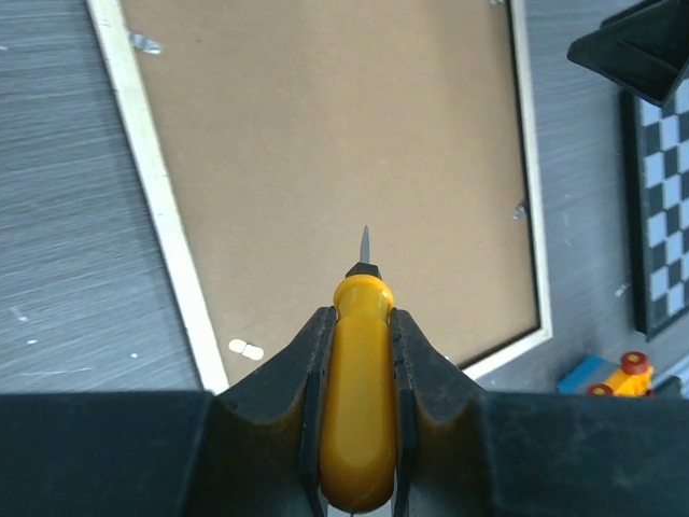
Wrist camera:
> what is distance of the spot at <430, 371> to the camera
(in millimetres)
91
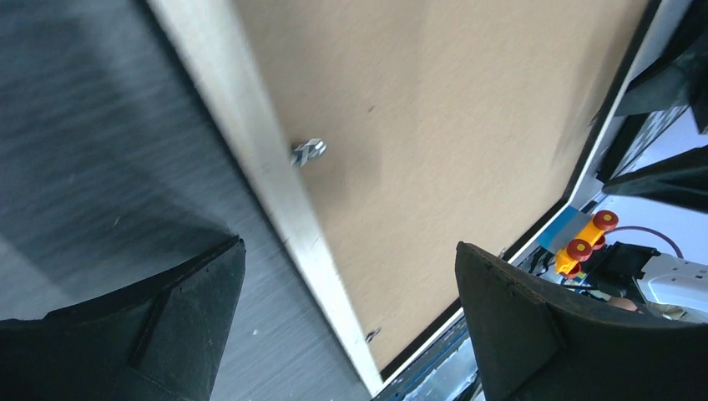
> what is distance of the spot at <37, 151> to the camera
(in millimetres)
88
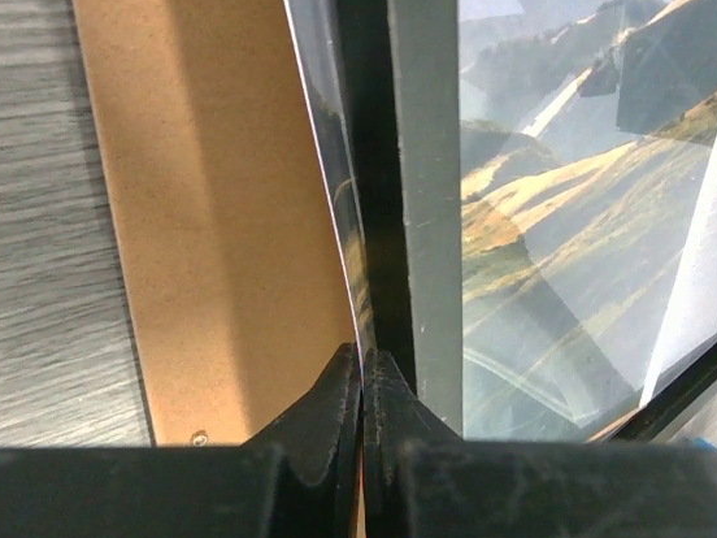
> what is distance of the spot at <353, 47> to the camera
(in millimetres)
125
